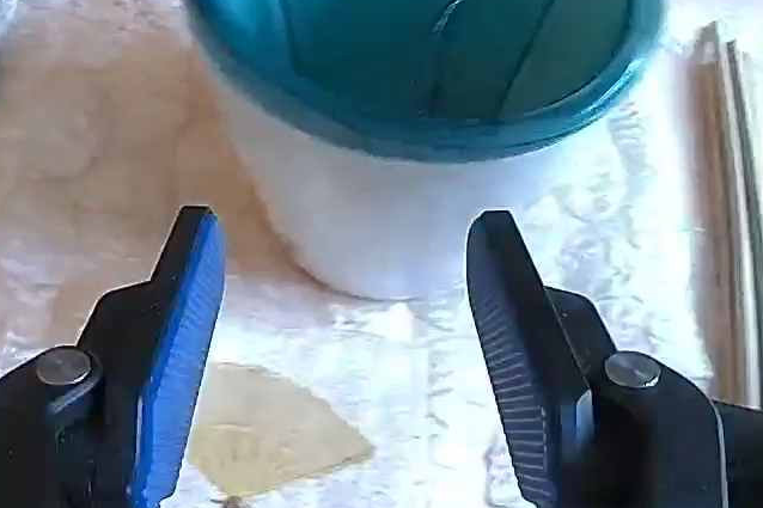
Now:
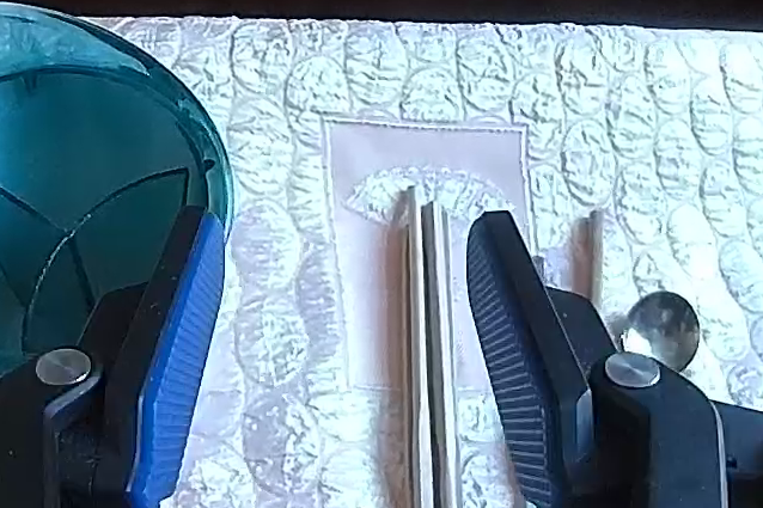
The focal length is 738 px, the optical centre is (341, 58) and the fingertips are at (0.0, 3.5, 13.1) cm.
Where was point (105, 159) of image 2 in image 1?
out of view
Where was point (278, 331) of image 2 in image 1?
[593, 161]
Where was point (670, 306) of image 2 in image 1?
out of view
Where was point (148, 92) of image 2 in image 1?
out of view
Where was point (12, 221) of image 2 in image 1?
out of view
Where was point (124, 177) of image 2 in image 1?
out of view
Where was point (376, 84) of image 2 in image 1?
out of view
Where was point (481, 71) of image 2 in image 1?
out of view
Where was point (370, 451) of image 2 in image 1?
[692, 298]
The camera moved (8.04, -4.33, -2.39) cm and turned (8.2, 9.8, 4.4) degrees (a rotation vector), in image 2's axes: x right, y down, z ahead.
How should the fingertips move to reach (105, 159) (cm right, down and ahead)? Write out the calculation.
Match in image 1: out of view, so can't triangulate
Depth by eye ≈ 23.8 cm
Right of the camera ≈ -7.9 cm
Down from the camera ≈ 3.4 cm
Offset = (right, down, depth) - fingertips = (-7.9, 3.4, 23.8) - (0.0, 3.5, 13.1) = (-7.9, -0.1, 10.7) cm
If I closed now, would that point be between the fingertips? no
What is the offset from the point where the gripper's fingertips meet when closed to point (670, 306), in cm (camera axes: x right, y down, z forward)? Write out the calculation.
Match in image 1: out of view, so can't triangulate
Depth by eye ≈ 30.8 cm
Right of the camera ≈ 15.4 cm
Down from the camera ≈ 11.7 cm
Offset = (right, down, depth) - fingertips = (15.4, 11.7, 30.8) - (0.0, 3.5, 13.1) = (15.4, 8.2, 17.7) cm
If I closed now, would that point be between the fingertips? no
